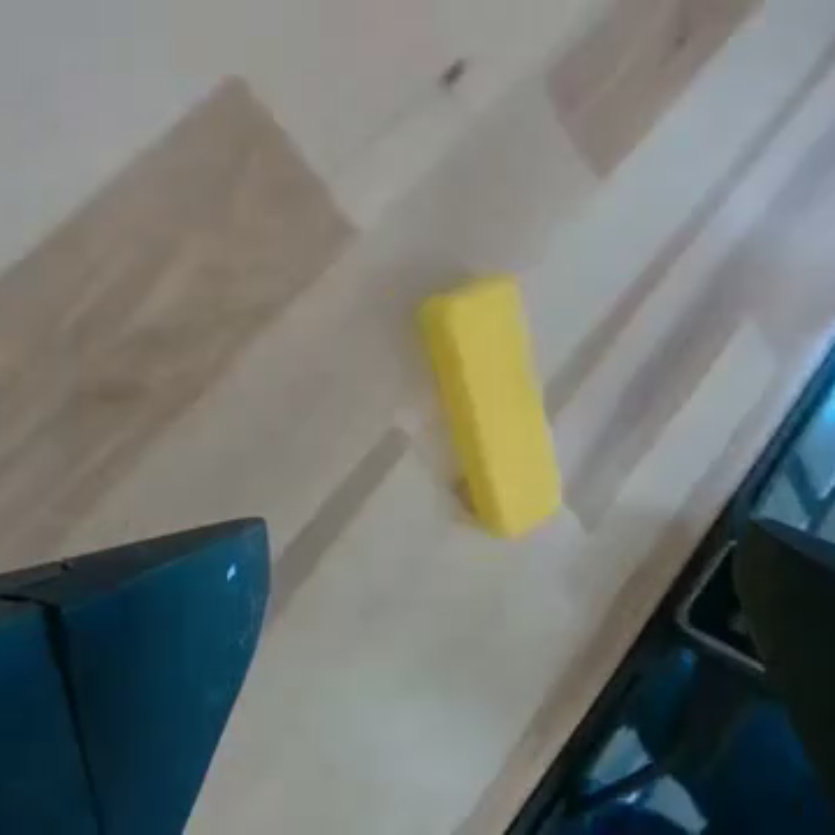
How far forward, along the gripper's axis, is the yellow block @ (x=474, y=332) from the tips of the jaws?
I'd say 99 mm.
